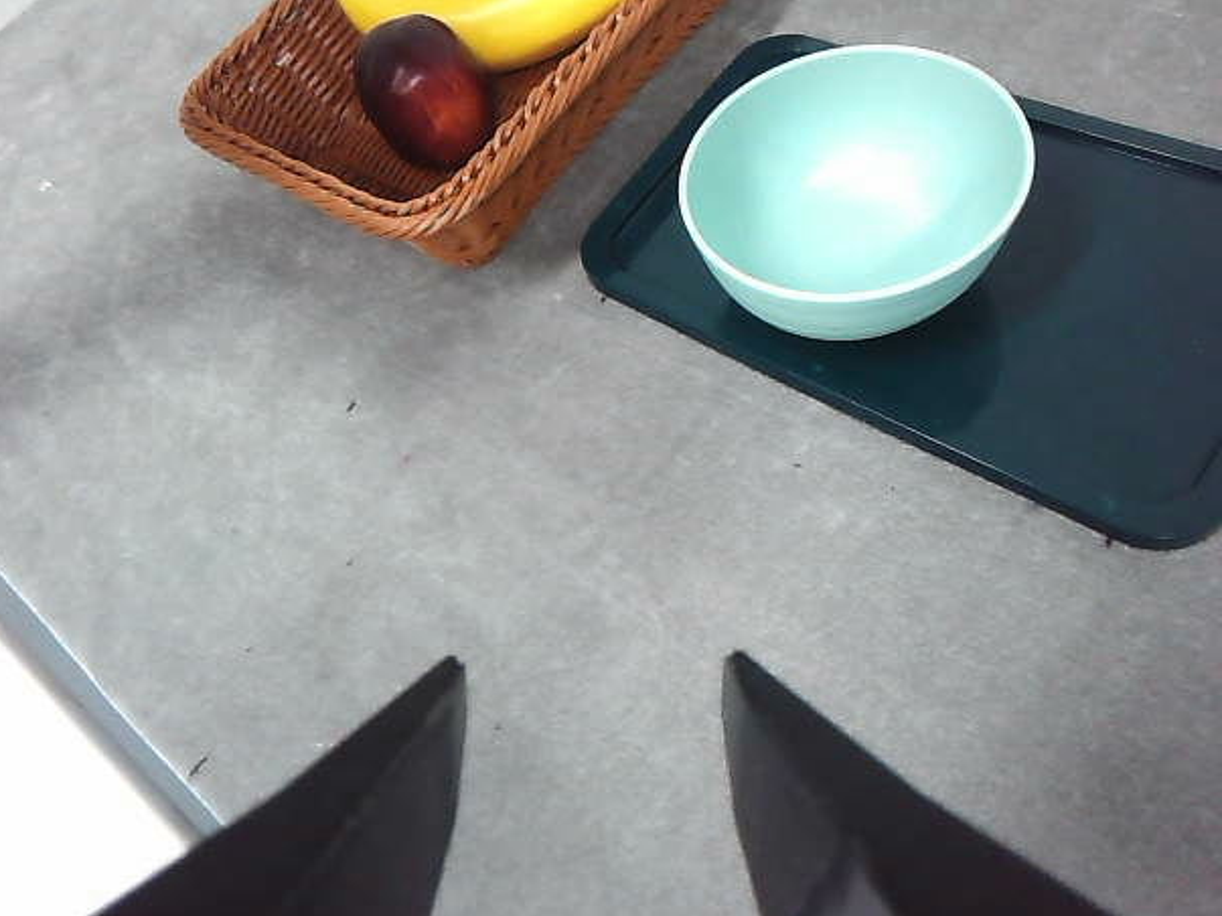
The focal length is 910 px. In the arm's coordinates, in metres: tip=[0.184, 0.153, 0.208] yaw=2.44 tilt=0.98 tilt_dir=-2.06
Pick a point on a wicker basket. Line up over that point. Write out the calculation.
Wicker basket: at (309, 136)
Spot straight below the gripper: (773, 892)
Gap right in the picture ≈ -0.199 m
Gap up in the picture ≈ 0.362 m
Picture right, in the arm's axes = (cos(yaw), sin(yaw)) = (cos(2.44), sin(2.44)) = (-0.764, 0.645)
Picture up, in the arm's axes = (-sin(yaw), cos(yaw)) = (-0.645, -0.764)
Move = gap right × picture right + gap up × picture up = -0.199 × (-0.764, 0.645) + 0.362 × (-0.645, -0.764) = (-0.081, -0.405) m
New position = tip + move = (0.184, 0.153) + (-0.081, -0.405) = (0.103, -0.252) m
Length of the move = √((-0.081)² + (-0.405)²) = 0.413 m
Lined up already (within 0.02 m)? 0.413 ≥ 0.02, so no
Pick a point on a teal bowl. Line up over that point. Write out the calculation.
Teal bowl: at (858, 185)
Spot straight below the gripper: (773, 892)
Gap right in the picture ≈ 0.064 m
Gap up in the picture ≈ 0.257 m
Picture right, in the arm's axes = (cos(yaw), sin(yaw)) = (cos(2.44), sin(2.44)) = (-0.764, 0.645)
Picture up, in the arm's axes = (-sin(yaw), cos(yaw)) = (-0.645, -0.764)
Move = gap right × picture right + gap up × picture up = 0.064 × (-0.764, 0.645) + 0.257 × (-0.645, -0.764) = (-0.215, -0.155) m
New position = tip + move = (0.184, 0.153) + (-0.215, -0.155) = (-0.031, -0.002) m
Length of the move = √((-0.215)² + (-0.155)²) = 0.265 m
Lined up already (within 0.02 m)? 0.265 ≥ 0.02, so no
